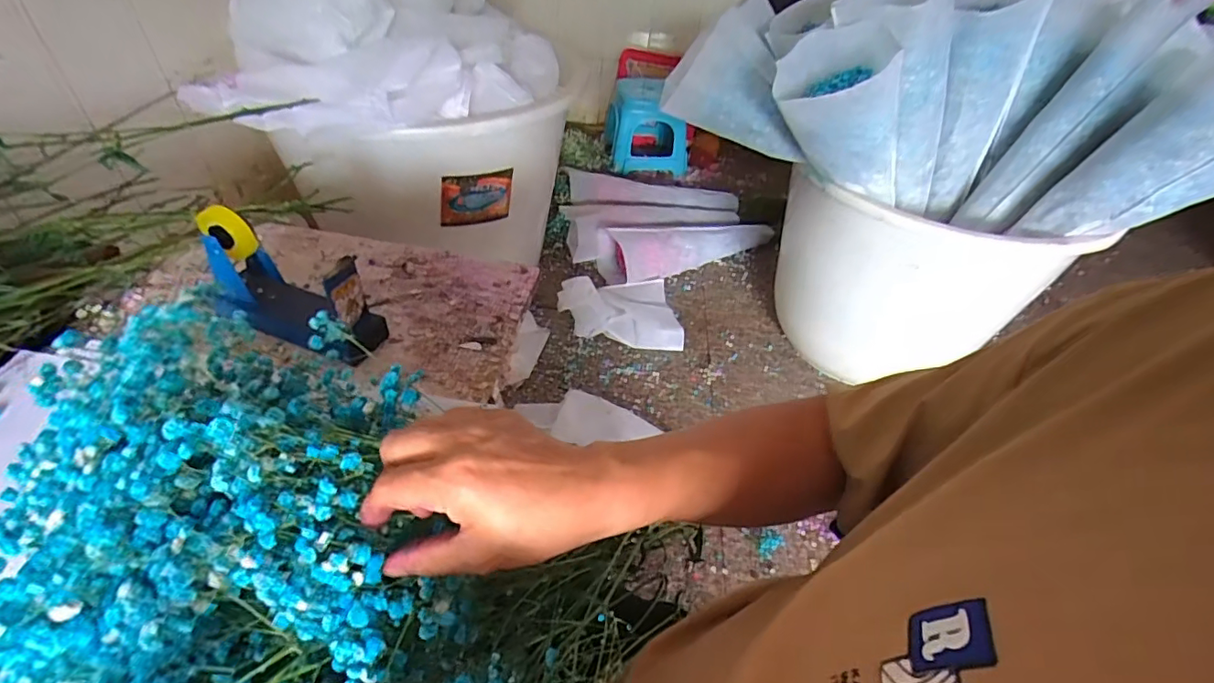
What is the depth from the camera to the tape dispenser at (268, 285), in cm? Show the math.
Opposite edges: (206, 254), (388, 327)
Physical span across the view: about 21.7 cm
Span in pixels = sqrt((388 - 206)^2 + (327 - 254)^2) = 196 px
Focal length: about 550 px
Distance from the camera = focal length * physical span / span in pixels = 550 * 21.7 / 196 = 60.9 cm
